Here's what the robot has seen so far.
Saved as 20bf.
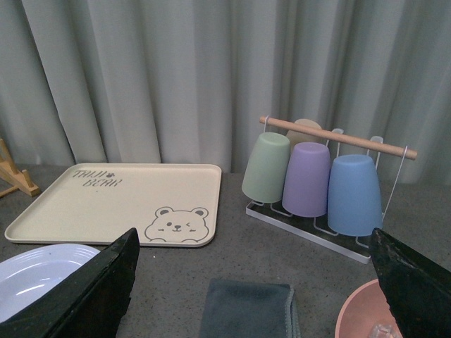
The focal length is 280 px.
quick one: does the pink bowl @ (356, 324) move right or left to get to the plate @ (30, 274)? left
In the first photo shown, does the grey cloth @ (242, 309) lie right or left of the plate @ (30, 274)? right
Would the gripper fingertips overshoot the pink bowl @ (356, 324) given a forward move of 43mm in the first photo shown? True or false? false
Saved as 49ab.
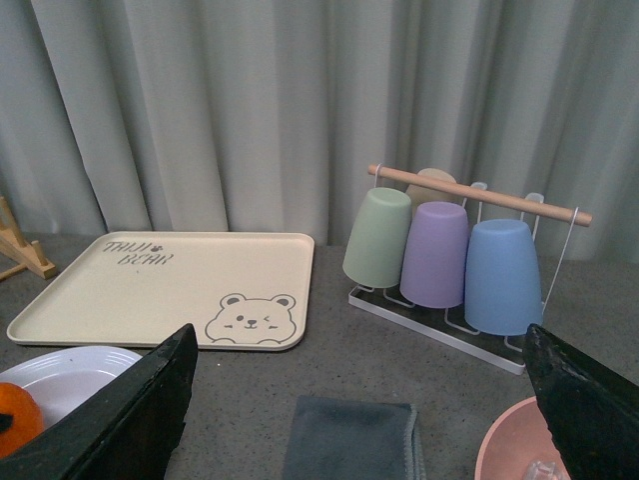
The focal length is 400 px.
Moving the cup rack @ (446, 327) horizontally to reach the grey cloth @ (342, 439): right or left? left
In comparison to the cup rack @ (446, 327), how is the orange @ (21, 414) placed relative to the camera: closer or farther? closer
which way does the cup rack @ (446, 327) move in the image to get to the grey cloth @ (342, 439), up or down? down
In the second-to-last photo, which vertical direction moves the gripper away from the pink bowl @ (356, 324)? up
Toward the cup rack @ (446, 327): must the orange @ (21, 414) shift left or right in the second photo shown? right
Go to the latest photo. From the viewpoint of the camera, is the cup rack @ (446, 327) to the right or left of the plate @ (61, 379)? right
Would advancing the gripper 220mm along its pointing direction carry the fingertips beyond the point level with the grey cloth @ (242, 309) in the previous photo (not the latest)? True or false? true
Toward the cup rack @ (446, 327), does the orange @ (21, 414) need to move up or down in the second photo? up
